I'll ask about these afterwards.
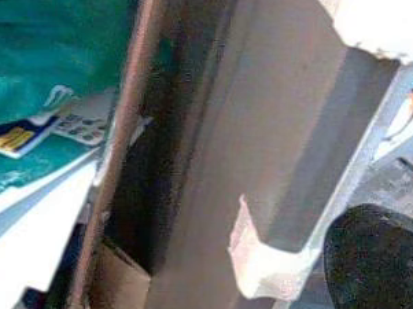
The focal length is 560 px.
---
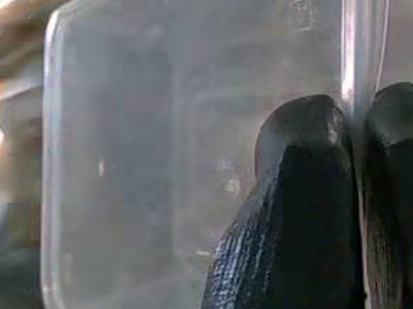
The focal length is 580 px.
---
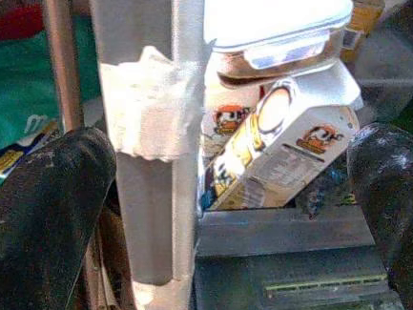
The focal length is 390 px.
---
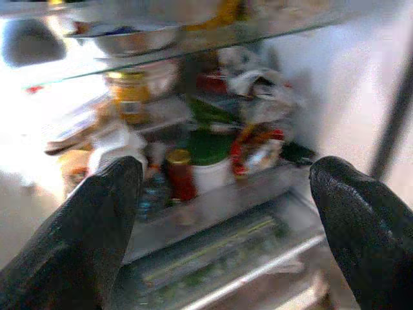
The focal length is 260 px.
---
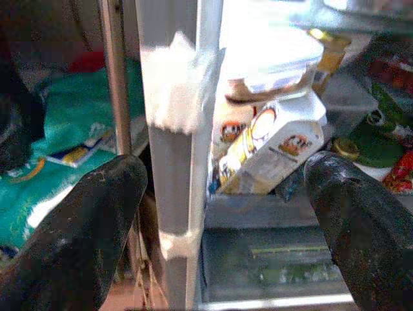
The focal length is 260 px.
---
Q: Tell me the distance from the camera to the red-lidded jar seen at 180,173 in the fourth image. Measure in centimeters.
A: Looks like 45.5 cm.
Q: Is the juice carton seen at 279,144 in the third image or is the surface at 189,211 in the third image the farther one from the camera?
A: That's the juice carton seen at 279,144 in the third image.
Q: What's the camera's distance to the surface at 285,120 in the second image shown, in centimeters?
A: I'd say 8.6 cm.
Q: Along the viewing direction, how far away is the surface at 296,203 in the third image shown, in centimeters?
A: 43.4 cm or so.
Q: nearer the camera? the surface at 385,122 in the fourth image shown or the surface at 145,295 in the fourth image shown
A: The surface at 385,122 in the fourth image shown.
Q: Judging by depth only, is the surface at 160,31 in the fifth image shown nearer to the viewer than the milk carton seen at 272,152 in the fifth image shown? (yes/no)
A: yes
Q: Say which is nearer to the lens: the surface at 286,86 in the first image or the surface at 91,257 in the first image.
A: It looks like the surface at 286,86 in the first image is nearer.
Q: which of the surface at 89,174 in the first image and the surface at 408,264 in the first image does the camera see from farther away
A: The surface at 89,174 in the first image.
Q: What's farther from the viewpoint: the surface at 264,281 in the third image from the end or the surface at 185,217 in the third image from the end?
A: The surface at 264,281 in the third image from the end, by depth.
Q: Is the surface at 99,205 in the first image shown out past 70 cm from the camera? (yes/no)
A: no
